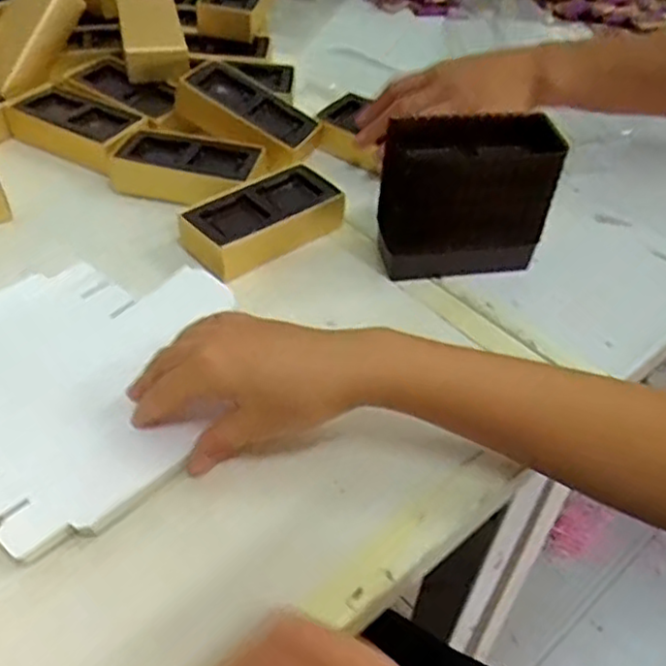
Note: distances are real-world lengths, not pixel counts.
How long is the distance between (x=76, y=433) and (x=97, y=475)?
35 millimetres

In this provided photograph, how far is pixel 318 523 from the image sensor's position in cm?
36.8

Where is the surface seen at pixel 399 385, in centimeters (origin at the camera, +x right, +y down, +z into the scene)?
(3.3, 2.6, 34.8)

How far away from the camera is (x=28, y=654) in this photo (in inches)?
12.44

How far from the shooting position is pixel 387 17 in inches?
35.13

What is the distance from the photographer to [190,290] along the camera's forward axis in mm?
486

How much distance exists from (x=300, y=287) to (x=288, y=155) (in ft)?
0.475

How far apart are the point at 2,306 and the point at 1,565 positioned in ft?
0.619

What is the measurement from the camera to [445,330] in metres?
0.485

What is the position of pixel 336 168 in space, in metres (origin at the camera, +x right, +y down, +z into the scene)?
(0.004, -0.147, 0.637)

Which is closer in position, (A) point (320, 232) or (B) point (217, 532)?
(B) point (217, 532)

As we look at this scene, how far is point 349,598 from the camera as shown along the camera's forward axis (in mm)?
343

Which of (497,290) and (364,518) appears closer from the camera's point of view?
(364,518)

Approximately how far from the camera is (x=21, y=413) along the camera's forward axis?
40.9 centimetres

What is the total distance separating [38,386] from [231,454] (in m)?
0.130

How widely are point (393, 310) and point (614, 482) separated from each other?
7.93 inches

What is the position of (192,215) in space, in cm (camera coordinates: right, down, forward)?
(-10.1, -8.4, 51.6)

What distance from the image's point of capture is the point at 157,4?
692 millimetres

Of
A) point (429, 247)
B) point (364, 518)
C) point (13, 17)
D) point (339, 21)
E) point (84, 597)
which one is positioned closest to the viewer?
point (84, 597)

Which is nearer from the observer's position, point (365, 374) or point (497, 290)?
point (365, 374)

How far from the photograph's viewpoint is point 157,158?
1.913 feet

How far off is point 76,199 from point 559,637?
3.065ft

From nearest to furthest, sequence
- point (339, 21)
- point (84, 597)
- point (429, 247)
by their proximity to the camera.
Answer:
1. point (84, 597)
2. point (429, 247)
3. point (339, 21)
